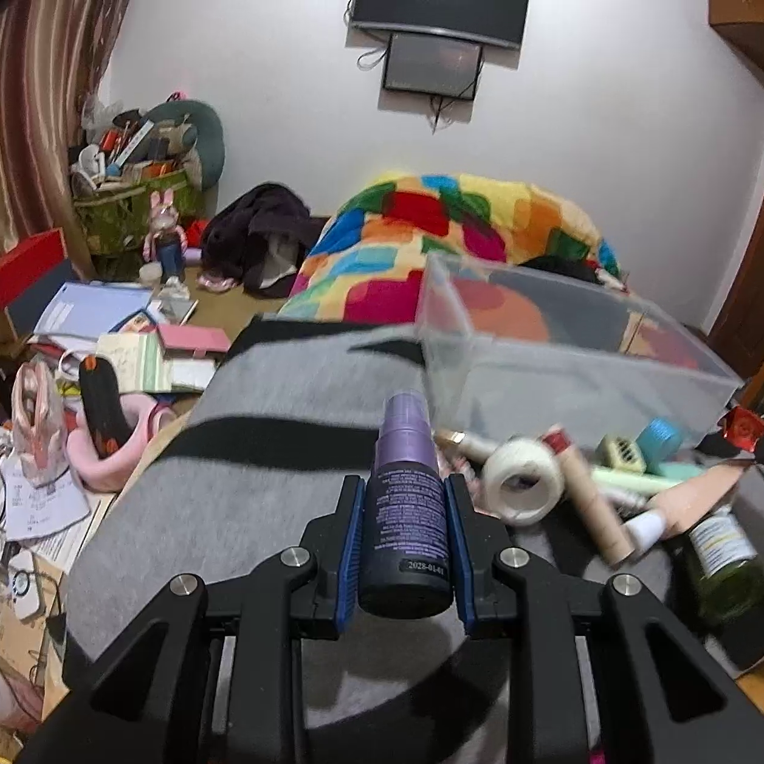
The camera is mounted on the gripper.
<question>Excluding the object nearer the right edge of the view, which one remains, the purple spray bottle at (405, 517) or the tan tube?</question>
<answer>the purple spray bottle</answer>
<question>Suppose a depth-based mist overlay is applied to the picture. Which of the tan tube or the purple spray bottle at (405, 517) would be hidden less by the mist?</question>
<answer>the purple spray bottle</answer>
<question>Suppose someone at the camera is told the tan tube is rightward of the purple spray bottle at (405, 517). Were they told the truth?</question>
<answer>yes</answer>
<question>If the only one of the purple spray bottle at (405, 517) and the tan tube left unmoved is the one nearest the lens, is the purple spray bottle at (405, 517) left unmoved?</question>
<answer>yes</answer>
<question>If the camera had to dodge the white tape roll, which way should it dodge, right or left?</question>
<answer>left</answer>
